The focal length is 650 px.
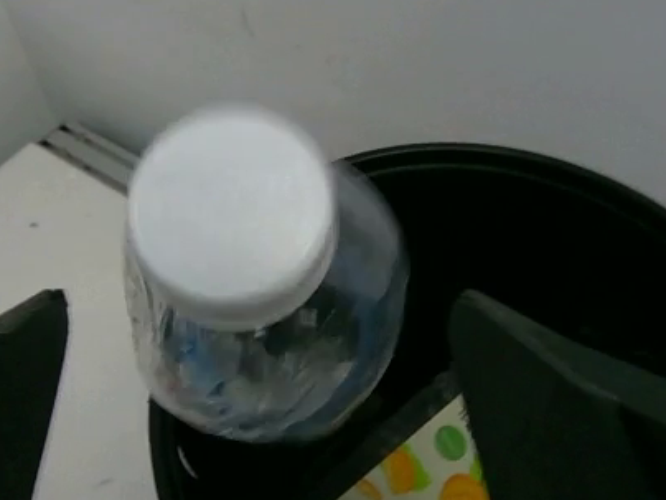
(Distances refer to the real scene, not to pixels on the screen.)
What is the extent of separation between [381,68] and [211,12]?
0.518 ft

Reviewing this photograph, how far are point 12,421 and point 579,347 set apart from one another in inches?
3.90

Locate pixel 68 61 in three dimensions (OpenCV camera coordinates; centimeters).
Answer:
(-30.4, -21.6, 70.8)

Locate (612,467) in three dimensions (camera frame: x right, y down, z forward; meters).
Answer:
(0.035, 0.027, 0.087)

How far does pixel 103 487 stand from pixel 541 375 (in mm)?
461

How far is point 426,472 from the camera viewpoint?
33.3 cm

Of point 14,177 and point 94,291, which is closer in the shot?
point 94,291

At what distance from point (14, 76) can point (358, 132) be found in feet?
1.679

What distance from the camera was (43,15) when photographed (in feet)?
2.194

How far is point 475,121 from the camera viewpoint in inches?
16.96

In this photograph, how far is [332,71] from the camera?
1.557ft

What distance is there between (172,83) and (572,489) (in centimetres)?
57.9

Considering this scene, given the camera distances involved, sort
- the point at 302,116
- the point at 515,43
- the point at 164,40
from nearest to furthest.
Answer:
the point at 515,43 → the point at 302,116 → the point at 164,40

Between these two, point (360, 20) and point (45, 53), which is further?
point (45, 53)

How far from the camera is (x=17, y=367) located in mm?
115

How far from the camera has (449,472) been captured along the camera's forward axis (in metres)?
0.325

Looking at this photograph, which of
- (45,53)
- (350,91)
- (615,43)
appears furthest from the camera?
(45,53)

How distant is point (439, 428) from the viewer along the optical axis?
331 millimetres

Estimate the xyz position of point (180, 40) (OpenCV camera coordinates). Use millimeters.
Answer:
(-135, -186, 555)

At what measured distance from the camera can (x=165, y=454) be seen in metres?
0.235

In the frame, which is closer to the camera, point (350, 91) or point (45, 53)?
point (350, 91)

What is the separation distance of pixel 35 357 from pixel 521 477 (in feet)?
0.302

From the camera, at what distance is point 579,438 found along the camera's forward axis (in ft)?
0.312
